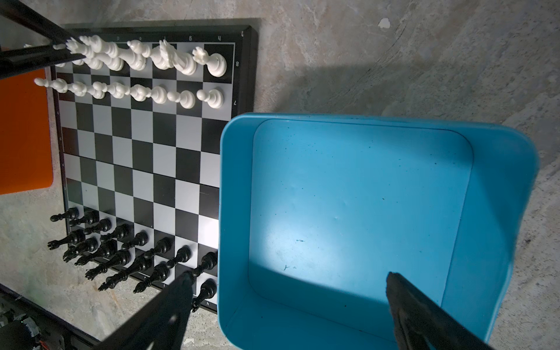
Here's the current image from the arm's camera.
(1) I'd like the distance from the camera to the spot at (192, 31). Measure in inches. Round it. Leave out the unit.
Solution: 7
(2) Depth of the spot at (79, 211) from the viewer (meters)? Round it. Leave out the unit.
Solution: 0.27
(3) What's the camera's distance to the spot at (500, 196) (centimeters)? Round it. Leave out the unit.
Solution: 12
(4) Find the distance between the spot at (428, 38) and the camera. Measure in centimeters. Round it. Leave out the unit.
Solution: 15
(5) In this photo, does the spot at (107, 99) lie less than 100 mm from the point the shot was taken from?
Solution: No.
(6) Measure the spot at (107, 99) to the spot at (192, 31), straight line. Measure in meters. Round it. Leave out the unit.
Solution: 0.13
